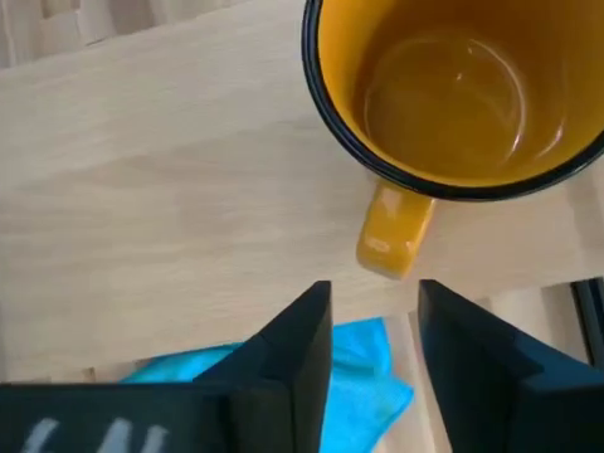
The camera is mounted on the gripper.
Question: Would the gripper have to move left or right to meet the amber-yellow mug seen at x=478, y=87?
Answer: Right

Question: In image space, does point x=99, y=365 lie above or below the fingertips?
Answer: Below

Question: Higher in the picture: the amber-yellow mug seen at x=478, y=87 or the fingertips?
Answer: The amber-yellow mug seen at x=478, y=87

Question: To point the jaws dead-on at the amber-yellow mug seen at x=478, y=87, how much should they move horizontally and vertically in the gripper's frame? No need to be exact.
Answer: Right by 0.06 m; up by 0.05 m

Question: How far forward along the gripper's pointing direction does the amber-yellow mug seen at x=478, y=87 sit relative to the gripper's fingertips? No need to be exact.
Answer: 0.12 m

